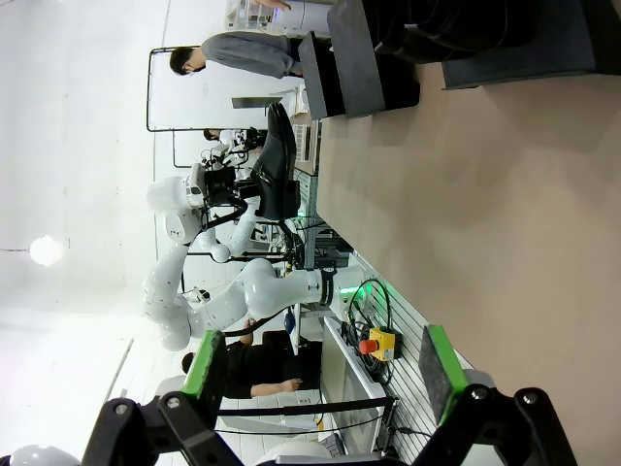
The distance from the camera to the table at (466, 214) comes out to 43.3 centimeters.
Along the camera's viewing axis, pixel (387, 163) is 67.8 centimeters out.
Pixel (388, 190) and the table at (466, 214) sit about 25.7 centimeters from each other.
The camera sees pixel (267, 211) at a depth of 81.4 centimeters.
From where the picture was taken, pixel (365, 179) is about 80.1 centimeters away.
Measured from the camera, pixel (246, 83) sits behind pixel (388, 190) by 313.9 centimeters.
